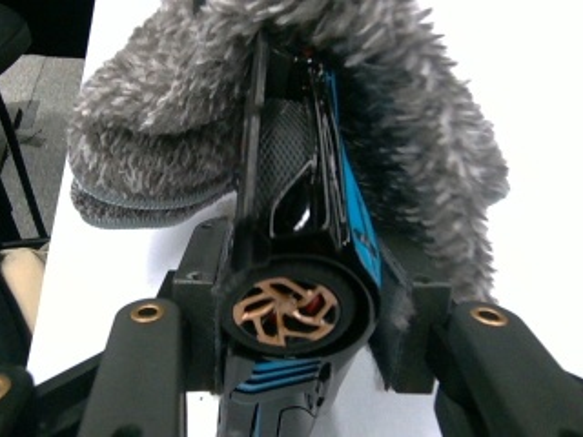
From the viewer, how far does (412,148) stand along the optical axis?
85 millimetres

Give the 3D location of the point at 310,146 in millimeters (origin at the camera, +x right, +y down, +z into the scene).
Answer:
(4, -15, 81)

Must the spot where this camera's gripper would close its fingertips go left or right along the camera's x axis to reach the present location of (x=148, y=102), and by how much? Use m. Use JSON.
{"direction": "left", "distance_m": 0.040}

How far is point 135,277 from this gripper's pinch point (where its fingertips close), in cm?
12.2

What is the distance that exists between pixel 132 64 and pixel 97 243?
13.0cm

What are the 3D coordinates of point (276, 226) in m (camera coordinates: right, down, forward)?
(-0.003, 0.002, 0.075)

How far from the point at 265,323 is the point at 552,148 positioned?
0.942 ft

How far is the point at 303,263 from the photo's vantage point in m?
0.074

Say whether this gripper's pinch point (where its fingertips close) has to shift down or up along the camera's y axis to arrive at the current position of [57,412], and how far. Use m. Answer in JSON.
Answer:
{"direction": "down", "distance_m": 0.023}

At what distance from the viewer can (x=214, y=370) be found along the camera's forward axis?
75 mm

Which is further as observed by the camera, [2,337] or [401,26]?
[2,337]

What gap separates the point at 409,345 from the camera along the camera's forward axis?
0.076 metres

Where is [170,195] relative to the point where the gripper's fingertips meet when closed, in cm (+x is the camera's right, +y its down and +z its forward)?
(-4.2, -1.5, 2.6)

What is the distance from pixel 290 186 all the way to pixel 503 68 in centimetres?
34.1

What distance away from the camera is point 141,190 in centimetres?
13.2

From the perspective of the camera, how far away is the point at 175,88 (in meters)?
0.109

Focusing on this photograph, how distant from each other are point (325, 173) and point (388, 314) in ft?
0.100

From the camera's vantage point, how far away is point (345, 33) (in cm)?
7.9

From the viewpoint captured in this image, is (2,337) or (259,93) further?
(2,337)

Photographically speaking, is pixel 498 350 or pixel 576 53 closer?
pixel 498 350

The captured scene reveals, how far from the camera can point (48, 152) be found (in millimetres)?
1120

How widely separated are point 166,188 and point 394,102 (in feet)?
0.279

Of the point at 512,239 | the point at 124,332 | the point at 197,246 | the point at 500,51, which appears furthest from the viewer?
the point at 500,51

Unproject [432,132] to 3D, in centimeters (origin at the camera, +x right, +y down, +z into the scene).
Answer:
(2.8, -1.7, 8.2)

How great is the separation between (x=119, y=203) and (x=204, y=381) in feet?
0.265

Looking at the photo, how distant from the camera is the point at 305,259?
0.242ft

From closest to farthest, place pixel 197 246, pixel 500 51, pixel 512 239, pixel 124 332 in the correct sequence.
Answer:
pixel 124 332, pixel 197 246, pixel 512 239, pixel 500 51
